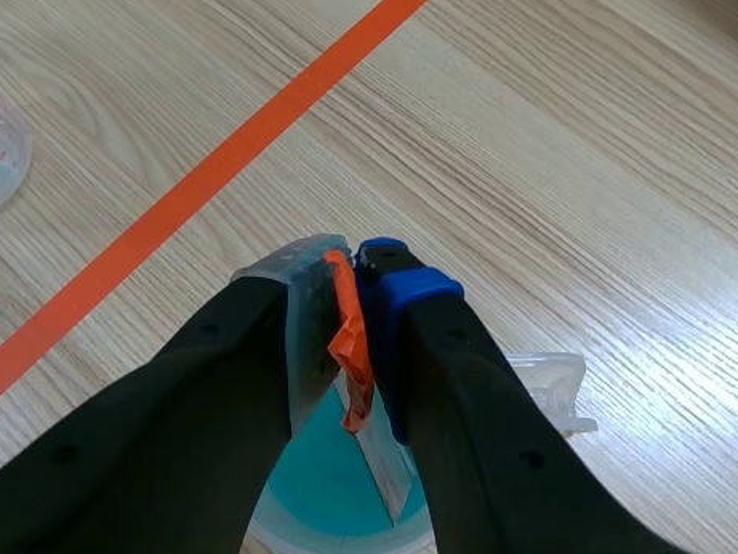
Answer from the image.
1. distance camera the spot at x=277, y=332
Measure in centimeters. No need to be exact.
around 10 cm
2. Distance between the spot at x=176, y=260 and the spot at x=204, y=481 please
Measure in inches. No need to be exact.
around 10 in
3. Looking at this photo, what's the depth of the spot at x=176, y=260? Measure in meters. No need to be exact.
around 0.32 m
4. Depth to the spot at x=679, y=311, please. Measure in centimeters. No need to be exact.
around 29 cm
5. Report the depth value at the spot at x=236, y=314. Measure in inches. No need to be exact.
around 4 in
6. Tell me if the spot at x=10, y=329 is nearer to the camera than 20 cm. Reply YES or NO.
NO
